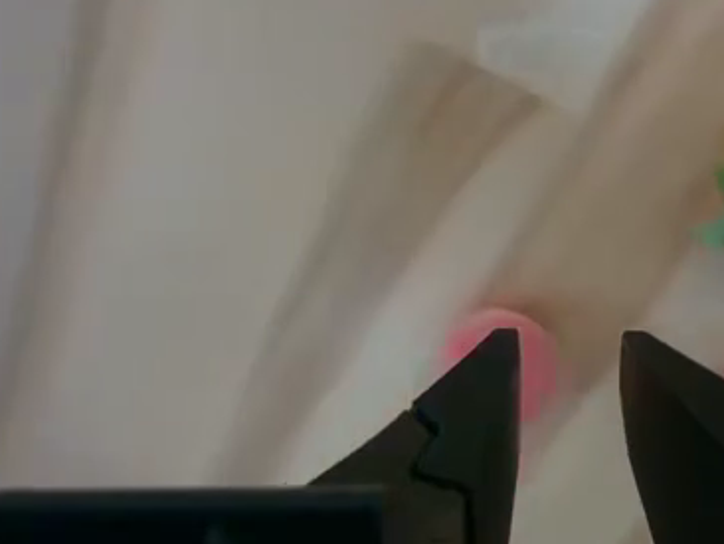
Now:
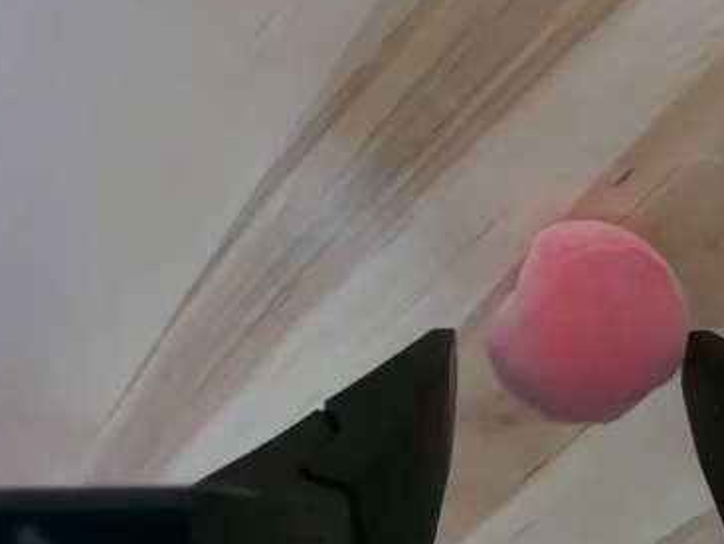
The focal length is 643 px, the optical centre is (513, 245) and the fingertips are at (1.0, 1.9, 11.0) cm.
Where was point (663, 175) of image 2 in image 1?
[530, 273]
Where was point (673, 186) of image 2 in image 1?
[539, 280]
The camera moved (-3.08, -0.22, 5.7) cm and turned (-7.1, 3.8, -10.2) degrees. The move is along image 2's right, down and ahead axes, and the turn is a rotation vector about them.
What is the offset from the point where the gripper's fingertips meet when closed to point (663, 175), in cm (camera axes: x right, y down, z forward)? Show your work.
Match in image 1: (530, 273)
Lens distortion: small
With the camera's turn undone = (530, 273) rotated by (7.1, -3.8, 10.2) degrees = (489, 192)
Disparity in x = 489 − 663 = -174 px
Pixels from centre = 489 − 513 = -24 px
Depth = (focal length × move right − pixels from centre × move ahead) ÷ disparity = (643 × (-3.08) − (-24) × 5.7) ÷ (-174) = (-1980.44 − (-136.8)) ÷ (-174) = -1843.64 ÷ (-174) = 10.6 cm
Right of the camera = (x − centre x) × depth ÷ focal length = (663 − 513) × 10.6 ÷ 643 = 2.5 cm
Down from the camera = (y − centre y) × depth ÷ focal length = (175 − 245) × 10.6 ÷ 643 = -1.2 cm
From the fingertips = (right, down, depth) − fingertips = (2.5, -1.2, 10.6) − (1.0, 1.9, 11.0) = (1.5, -3.1, -0.4) cm
Would closing now pinch that exact spot? no
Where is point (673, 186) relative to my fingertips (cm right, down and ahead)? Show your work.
Match in image 1: (539, 280)
Lens distortion: small
With the camera's turn undone = (539, 280) rotated by (7.1, -3.8, 10.2) degrees = (497, 201)
Disparity in x = 497 − 673 = -176 px
Pixels from centre = 497 − 513 = -16 px
Depth = (focal length × move right − pixels from centre × move ahead) ÷ disparity = (643 × (-3.08) − (-16) × 5.7) ÷ (-176) = (-1980.44 − (-91.2)) ÷ (-176) = -1889.24 ÷ (-176) = 10.7 cm
Right of the camera = (x − centre x) × depth ÷ focal length = (673 − 513) × 10.7 ÷ 643 = 2.7 cm
Down from the camera = (y − centre y) × depth ÷ focal length = (186 − 245) × 10.7 ÷ 643 = -1.0 cm
From the fingertips = (right, down, depth) − fingertips = (2.7, -1.0, 10.7) − (1.0, 1.9, 11.0) = (1.7, -2.9, -0.3) cm
Would closing now pinch that exact spot? no
